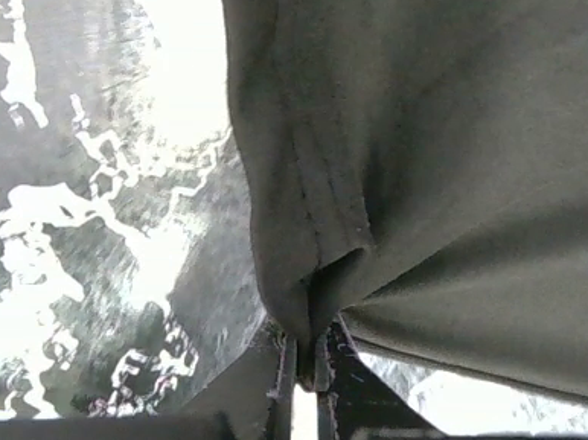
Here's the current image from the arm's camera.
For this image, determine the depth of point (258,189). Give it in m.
about 0.153 meters
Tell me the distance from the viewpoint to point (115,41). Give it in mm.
about 143 millimeters
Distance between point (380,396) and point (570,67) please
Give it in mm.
about 87 millimeters
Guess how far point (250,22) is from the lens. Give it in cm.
about 13.4 centimeters
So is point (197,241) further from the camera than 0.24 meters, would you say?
no
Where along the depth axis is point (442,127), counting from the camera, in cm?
about 14.2 centimeters
